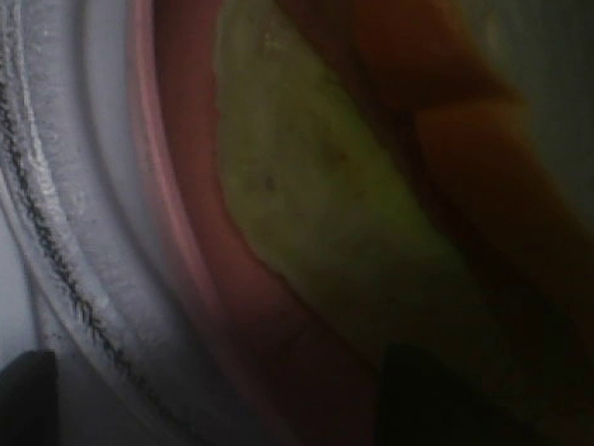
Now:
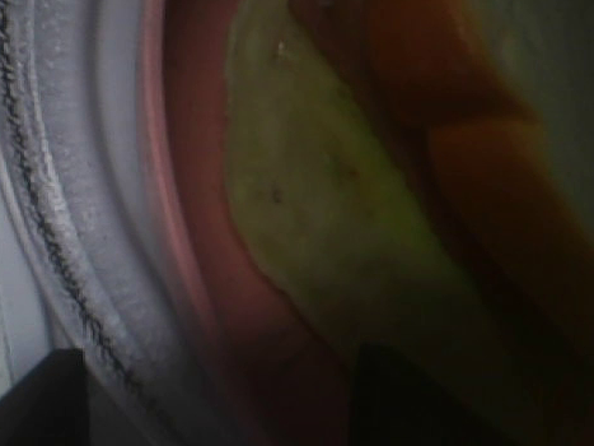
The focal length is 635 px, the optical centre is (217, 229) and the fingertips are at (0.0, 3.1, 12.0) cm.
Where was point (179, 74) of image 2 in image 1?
[165, 65]
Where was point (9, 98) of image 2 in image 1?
out of view
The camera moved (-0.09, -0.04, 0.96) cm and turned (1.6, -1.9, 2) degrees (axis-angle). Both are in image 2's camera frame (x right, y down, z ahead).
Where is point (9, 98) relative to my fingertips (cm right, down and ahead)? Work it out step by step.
Same point in image 1: out of view, so can't triangulate
Depth by eye: about 13.1 cm
Right of the camera = (x - centre x) * depth / focal length = (9 - 217) * 13.1 / 635 = -4.3 cm
Down from the camera = (y - centre y) * depth / focal length = (98 - 229) * 13.1 / 635 = -2.7 cm
From the fingertips = (right, down, depth) - fingertips = (-4.3, -2.7, 13.1) - (0.0, 3.1, 12.0) = (-4.3, -5.8, 1.1) cm
Between the fingers? no
